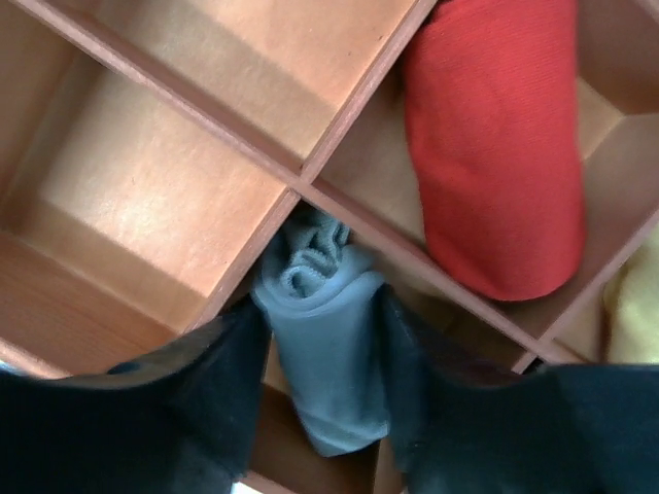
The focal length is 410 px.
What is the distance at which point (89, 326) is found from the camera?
0.440ft

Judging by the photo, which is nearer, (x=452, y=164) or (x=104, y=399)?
(x=104, y=399)

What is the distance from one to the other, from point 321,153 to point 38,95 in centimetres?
9.4

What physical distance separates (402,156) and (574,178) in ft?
0.180

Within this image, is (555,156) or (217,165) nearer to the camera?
(555,156)

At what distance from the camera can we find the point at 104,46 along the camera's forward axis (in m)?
0.091

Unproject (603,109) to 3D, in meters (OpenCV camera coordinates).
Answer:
(0.093, -0.047, 0.140)

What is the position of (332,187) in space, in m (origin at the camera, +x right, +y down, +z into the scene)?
(-0.002, -0.019, 0.133)

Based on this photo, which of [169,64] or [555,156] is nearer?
[555,156]

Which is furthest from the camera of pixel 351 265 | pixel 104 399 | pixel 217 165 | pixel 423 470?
pixel 217 165

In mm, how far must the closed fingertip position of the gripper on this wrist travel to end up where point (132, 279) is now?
72

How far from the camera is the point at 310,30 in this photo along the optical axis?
0.130 metres

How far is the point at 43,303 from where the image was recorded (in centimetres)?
13.0

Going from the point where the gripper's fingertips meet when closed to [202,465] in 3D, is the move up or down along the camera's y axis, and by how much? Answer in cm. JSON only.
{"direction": "down", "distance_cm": 2.5}

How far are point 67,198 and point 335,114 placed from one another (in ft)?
0.326

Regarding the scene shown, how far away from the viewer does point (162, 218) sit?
0.146 meters

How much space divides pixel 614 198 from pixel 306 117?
0.101 metres

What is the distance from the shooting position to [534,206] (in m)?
0.104

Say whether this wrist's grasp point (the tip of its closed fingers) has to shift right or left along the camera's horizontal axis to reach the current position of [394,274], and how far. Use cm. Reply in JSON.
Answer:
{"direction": "right", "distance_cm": 2.7}

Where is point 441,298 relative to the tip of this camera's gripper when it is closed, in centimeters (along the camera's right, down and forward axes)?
(4.6, 0.3, 0.8)

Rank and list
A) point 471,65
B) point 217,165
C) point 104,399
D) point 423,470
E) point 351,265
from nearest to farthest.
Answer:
point 104,399, point 423,470, point 471,65, point 351,265, point 217,165

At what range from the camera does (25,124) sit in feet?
0.415

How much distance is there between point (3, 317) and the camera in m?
0.117

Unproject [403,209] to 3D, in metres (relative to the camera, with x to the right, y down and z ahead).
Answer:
(0.024, -0.013, 0.147)

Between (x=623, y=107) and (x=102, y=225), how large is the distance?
0.187 metres

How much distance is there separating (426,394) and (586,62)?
0.394ft

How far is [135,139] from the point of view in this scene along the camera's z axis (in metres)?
0.138
